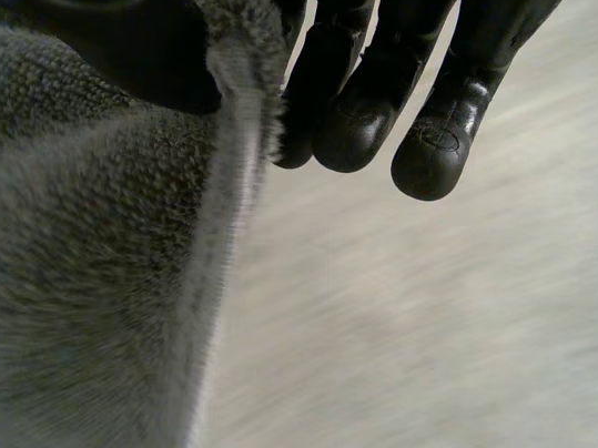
Looking through the camera, the spot at (295, 357) is about 54 cm away.
The distance between the lens and the spot at (386, 353) is 56 cm.
Measured in 3D, the distance from the spot at (229, 385) to the spot at (204, 447) is 7 cm.
As far as I can tell, the spot at (204, 447) is 50 cm from the camera.
In camera coordinates, the spot at (282, 368) has a depth of 53 cm.
